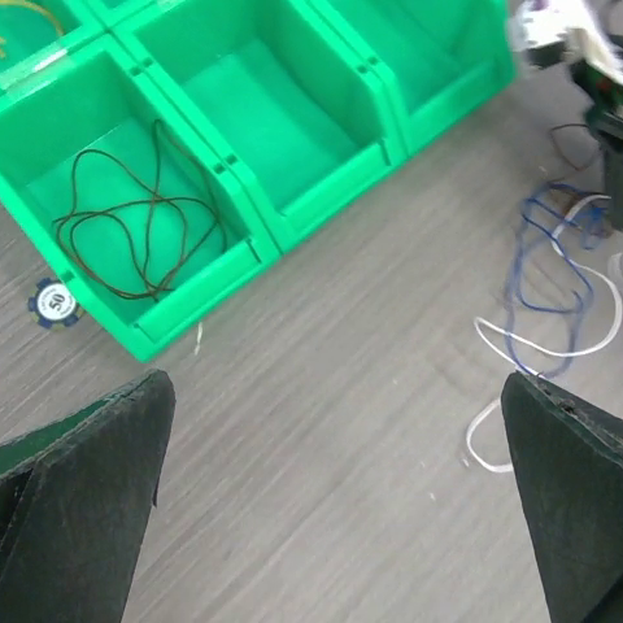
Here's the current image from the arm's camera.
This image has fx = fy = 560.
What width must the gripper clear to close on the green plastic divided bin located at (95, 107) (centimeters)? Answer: 12.0 centimeters
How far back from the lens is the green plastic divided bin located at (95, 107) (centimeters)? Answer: 40.3 centimeters
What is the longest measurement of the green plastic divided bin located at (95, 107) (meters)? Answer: 0.180 meters
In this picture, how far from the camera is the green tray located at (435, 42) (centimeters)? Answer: 48.5 centimeters
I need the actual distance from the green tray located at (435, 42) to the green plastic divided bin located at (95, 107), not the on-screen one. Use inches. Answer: 11.2 inches
